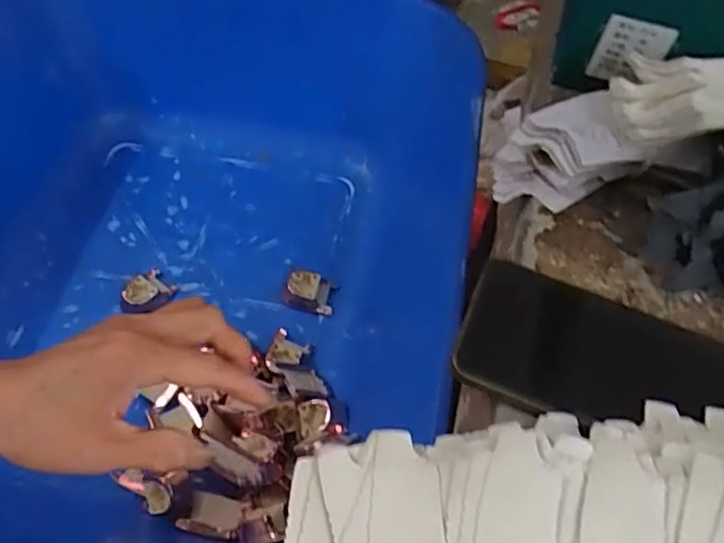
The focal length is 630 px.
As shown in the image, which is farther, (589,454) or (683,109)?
(683,109)

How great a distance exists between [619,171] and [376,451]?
0.238 meters

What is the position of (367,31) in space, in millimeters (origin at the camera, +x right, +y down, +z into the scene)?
(3, -252, 675)

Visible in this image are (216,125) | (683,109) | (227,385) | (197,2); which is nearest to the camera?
(227,385)

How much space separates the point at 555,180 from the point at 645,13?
0.118m

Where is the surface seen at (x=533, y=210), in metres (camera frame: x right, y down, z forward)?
(0.103, -0.037, 0.397)

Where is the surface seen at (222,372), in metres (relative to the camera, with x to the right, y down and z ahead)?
(-0.066, 0.047, 0.289)

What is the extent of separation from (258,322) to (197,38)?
32.2cm

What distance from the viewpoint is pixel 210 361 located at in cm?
29.1

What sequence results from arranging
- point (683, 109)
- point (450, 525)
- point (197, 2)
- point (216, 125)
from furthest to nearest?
point (216, 125) > point (197, 2) > point (683, 109) > point (450, 525)

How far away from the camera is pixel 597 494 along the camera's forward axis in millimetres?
260

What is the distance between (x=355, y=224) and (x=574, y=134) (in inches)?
13.48

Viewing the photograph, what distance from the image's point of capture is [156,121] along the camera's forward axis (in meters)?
0.736

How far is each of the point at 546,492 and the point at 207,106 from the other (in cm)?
60.9

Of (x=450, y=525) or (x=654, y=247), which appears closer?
(x=450, y=525)

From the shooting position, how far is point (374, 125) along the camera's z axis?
0.736 metres

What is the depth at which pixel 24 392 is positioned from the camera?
26.1 centimetres

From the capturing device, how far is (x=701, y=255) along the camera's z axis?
0.348m

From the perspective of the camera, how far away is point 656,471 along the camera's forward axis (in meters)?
0.269

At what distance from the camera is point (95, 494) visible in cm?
49.4

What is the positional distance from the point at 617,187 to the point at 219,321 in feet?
0.847

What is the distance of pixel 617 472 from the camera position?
0.266 meters

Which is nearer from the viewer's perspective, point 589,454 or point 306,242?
point 589,454
